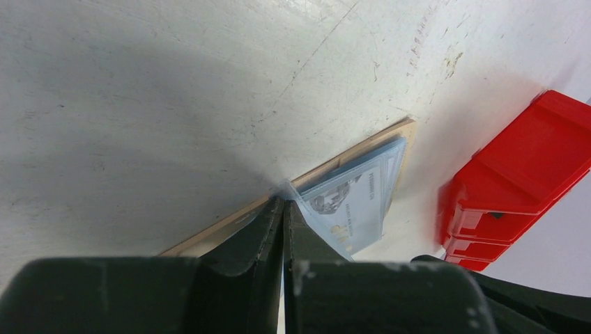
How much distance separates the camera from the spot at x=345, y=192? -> about 17.0 cm
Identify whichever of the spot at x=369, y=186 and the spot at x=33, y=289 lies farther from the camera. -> the spot at x=369, y=186
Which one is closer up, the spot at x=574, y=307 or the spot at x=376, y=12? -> the spot at x=376, y=12
